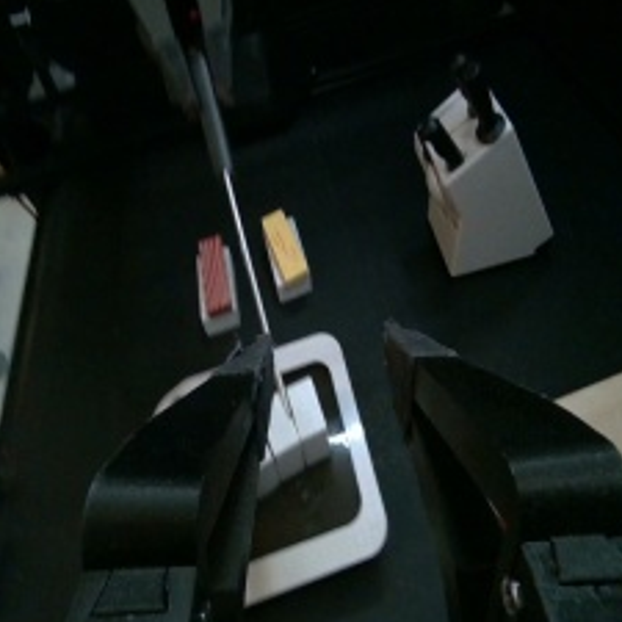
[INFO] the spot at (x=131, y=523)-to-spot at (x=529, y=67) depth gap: 0.517 m
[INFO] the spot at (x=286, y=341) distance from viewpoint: 0.415 m
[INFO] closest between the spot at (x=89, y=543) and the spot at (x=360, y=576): the spot at (x=89, y=543)
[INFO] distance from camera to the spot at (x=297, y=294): 0.438 m
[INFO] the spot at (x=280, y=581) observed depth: 0.294 m
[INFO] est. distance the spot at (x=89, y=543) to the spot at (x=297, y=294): 0.368 m
